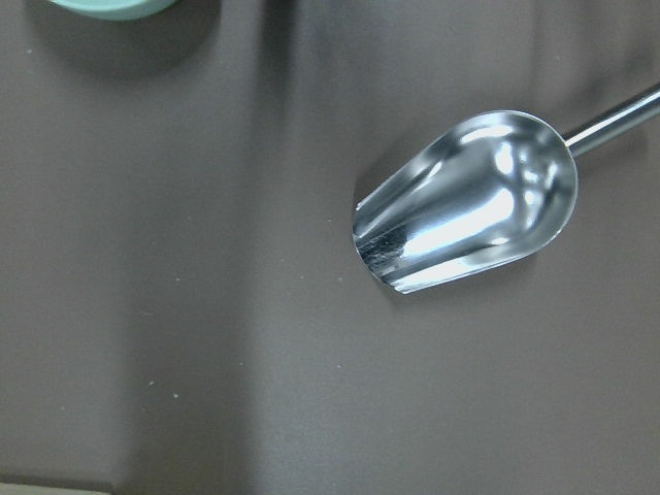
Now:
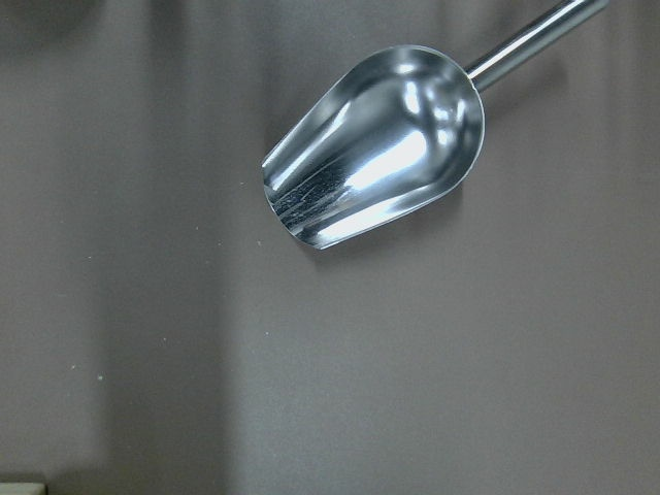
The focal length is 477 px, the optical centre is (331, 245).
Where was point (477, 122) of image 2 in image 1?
[570, 187]
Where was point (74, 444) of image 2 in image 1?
[145, 457]
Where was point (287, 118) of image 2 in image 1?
[377, 163]
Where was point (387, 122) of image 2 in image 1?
[477, 179]
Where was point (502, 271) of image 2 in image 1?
[568, 328]
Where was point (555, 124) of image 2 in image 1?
[631, 192]
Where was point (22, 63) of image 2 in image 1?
[131, 89]
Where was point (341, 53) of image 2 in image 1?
[435, 106]
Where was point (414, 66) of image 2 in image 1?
[511, 130]
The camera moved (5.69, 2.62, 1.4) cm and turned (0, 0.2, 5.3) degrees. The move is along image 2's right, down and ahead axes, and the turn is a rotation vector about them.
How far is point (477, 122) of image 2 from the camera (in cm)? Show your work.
Same point in image 1: (570, 187)
Lens distortion: small
Without the rotation = (570, 187) rotated by (0, -0.2, -5.3) degrees = (562, 165)
Parallax in x = 562 - 477 = 85 px
Pixels from centre = 562 - 331 = 231 px
Depth = (focal length × move right - pixels from centre × move ahead) / parallax = (477 × 5.69 - 231 × 1.4) / 85 = (2714.13 - 323.4) / 85 = 2390.73 / 85 = 28.1 cm
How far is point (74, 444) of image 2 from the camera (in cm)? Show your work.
Same point in image 1: (145, 457)
Lens distortion: small
Without the rotation = (145, 457) rotated by (0, -0.2, -5.3) degrees = (163, 474)
Parallax in x = 163 - 74 = 89 px
Pixels from centre = 163 - 331 = -168 px
Depth = (focal length × move right - pixels from centre × move ahead) / parallax = (477 × 5.69 - (-168) × 1.4) / 89 = (2714.13 - (-235.2)) / 89 = 2949.33 / 89 = 33.1 cm
